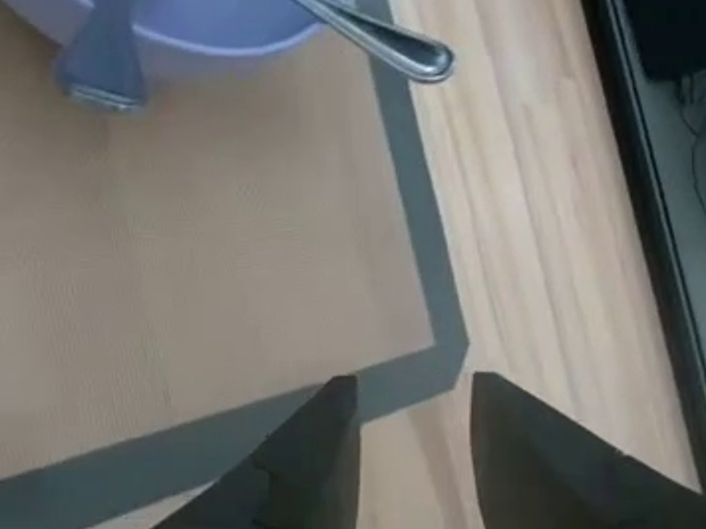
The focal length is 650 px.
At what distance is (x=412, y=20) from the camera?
1.252 feet

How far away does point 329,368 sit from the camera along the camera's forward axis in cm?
29.8

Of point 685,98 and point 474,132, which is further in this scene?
point 685,98

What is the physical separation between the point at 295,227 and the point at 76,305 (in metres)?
0.104

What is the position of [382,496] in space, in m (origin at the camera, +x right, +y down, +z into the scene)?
(0.014, 0.110, 0.303)

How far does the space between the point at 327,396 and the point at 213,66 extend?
0.496ft

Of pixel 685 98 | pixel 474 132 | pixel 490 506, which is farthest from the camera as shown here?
pixel 685 98

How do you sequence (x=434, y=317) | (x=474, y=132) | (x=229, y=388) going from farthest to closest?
(x=474, y=132)
(x=434, y=317)
(x=229, y=388)

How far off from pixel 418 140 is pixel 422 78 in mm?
142

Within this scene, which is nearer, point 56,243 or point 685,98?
point 56,243

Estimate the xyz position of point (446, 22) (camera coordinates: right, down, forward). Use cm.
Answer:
(5.7, -14.7, 40.0)

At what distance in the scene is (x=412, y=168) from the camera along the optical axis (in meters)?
0.358

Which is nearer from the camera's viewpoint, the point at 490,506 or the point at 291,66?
the point at 490,506

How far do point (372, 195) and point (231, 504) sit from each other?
0.280m

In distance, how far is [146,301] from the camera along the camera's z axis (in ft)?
0.830

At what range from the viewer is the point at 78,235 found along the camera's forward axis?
24.2cm

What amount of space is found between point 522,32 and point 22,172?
341mm

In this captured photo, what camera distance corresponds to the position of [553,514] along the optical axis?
0.071 m

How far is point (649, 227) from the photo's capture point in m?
0.491

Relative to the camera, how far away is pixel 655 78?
2356 mm

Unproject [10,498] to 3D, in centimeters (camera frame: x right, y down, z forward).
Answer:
(-11.4, 7.8, 21.2)

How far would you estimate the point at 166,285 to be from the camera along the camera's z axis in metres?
0.259

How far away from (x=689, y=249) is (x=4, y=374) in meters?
2.470
